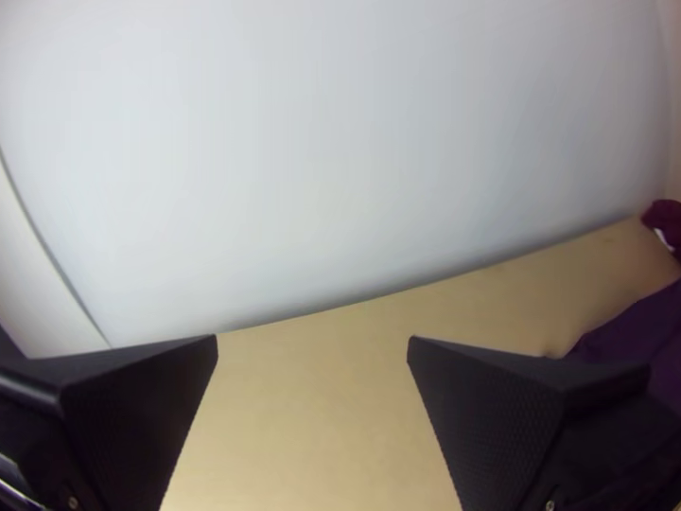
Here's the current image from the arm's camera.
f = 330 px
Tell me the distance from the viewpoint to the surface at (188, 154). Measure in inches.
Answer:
20.8 inches
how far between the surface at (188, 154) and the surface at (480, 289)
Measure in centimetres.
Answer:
57.6 centimetres
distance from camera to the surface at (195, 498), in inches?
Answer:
12.2 inches
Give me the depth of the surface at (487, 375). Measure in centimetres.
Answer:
6.6 centimetres
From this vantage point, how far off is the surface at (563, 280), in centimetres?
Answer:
49.5 centimetres
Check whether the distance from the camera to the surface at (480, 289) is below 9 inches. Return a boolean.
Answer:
false
